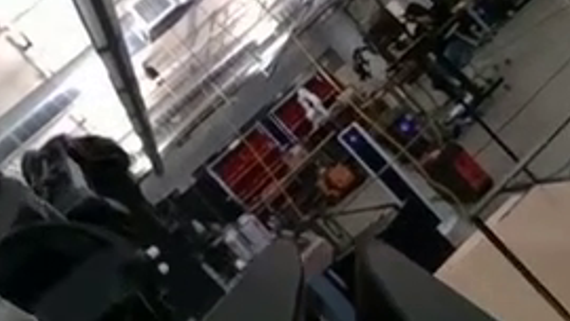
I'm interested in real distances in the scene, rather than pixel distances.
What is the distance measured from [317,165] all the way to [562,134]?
4.755ft

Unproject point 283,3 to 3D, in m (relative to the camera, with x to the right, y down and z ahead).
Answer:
(-0.010, -1.052, 4.565)

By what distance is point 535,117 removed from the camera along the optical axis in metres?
4.018

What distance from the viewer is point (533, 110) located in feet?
13.273

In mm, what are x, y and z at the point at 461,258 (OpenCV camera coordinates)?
(197, 110, 775)

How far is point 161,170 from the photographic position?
457.9 centimetres

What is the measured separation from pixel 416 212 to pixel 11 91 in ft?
8.751

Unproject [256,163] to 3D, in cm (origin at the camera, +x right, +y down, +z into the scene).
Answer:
(-18.4, 1.9, 437.8)

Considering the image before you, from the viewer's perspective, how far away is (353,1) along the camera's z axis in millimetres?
4552

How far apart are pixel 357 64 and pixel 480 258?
3.907 metres

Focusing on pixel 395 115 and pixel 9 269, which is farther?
pixel 395 115

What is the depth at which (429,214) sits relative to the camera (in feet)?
11.988

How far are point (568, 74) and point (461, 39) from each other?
0.765m

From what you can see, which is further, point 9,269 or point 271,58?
point 271,58

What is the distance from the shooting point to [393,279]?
0.089 m

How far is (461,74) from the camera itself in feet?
14.609

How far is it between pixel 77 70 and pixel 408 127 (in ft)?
7.244

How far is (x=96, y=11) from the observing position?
11.727ft

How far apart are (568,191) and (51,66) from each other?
4222mm

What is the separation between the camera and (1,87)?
14.024 feet
